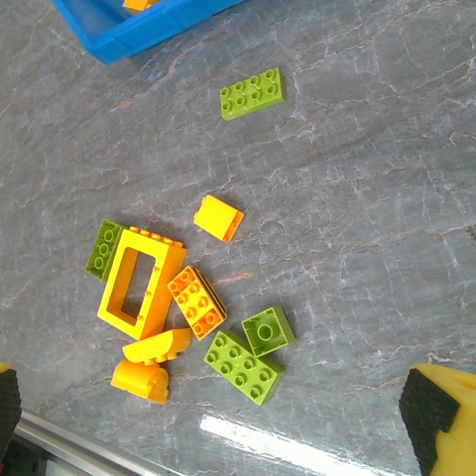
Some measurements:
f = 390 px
If the picture were rotated 90 degrees clockwise, would the lime green brick located at x=269, y=332 appear above or below the eight-stud green brick located at x=101, y=257? Format: JSON
Answer:
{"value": "below"}
Which direction, right or left, is a sideways-moving arm going if it passes over the eight-stud green brick located at x=101, y=257 before the lime green brick located at x=269, y=332? Format: JSON
Answer:
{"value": "right"}
